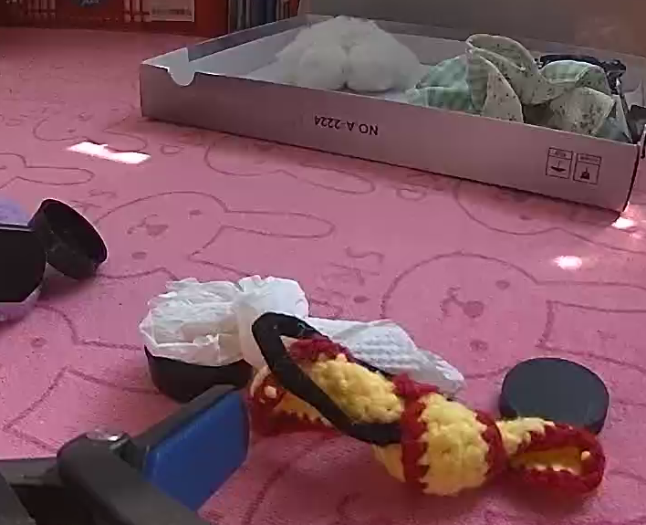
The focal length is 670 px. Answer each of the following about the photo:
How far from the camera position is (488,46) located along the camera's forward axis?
34.0cm

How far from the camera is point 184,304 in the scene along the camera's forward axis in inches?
7.59

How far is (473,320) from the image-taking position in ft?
0.775

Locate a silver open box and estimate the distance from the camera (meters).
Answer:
(400,134), 0.343 meters

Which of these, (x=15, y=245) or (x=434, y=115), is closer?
(x=15, y=245)

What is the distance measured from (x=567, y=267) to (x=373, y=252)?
80 millimetres

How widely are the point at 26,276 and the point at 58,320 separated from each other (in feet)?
0.262

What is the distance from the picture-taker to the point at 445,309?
242 millimetres

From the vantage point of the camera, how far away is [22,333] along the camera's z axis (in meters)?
0.229

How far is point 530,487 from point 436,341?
0.069 meters

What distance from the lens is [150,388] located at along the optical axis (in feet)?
0.677

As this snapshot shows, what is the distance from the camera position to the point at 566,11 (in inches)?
19.57

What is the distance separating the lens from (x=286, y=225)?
296 mm

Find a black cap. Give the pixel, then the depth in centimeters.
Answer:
(71, 237), 26.0 centimeters

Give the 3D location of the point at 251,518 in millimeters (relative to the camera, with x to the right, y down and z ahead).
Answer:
(-20, 64, 164)

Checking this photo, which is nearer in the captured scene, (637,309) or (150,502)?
(150,502)

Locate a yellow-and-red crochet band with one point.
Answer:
[436, 425]

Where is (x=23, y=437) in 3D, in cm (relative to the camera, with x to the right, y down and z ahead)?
(-9.2, 5.2, 18.5)

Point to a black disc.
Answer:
(554, 394)

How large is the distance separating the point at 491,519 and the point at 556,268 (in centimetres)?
13.4

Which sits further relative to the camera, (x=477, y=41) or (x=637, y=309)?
(x=477, y=41)
